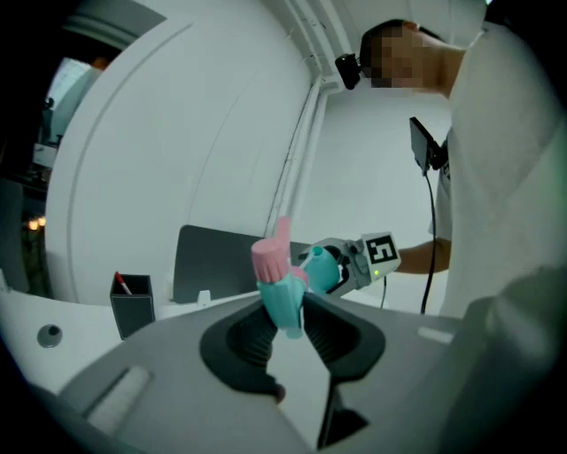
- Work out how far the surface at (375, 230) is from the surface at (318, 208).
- 41.8 cm.
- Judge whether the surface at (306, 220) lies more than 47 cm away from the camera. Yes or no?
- Yes.
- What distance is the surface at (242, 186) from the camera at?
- 68.3 cm.
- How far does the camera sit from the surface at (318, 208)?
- 97.1 cm.
